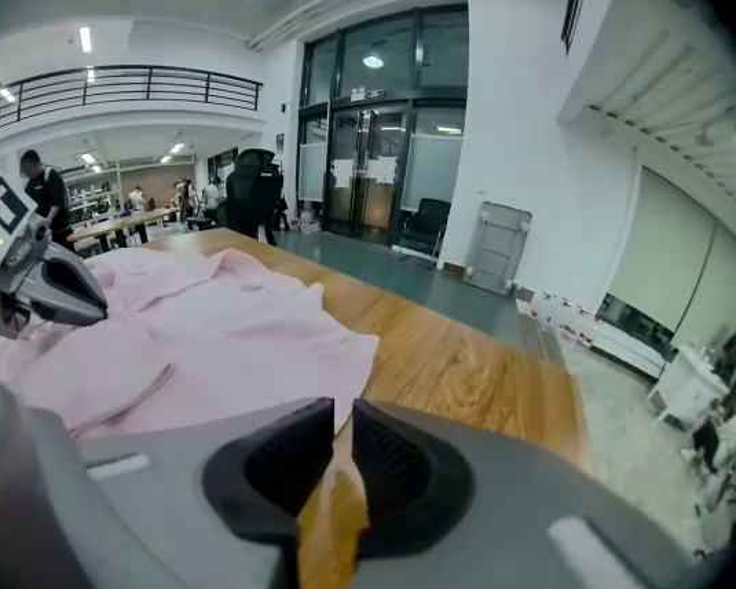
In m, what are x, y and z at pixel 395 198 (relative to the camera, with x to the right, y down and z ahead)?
(0.503, -1.663, 3.452)

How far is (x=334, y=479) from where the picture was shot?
0.338 feet

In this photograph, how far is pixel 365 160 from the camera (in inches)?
136.46

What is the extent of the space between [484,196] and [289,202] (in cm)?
397.6

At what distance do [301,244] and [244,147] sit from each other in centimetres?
404.7

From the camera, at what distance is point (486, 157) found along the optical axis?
2.32 m

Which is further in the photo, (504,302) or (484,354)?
(504,302)

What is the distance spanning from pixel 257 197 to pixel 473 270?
2716 mm

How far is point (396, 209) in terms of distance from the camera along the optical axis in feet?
11.52

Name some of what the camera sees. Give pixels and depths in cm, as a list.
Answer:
- shirt (218, 332): 18.5 cm

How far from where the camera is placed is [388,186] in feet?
11.35

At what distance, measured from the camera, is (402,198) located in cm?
343.0

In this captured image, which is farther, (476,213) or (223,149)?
(223,149)

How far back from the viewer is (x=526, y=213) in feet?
7.36

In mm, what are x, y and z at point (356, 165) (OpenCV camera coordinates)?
(-161, -2436, 3567)

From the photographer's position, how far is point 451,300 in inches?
91.42

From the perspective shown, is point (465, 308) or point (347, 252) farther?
point (347, 252)

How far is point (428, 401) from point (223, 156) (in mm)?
7605
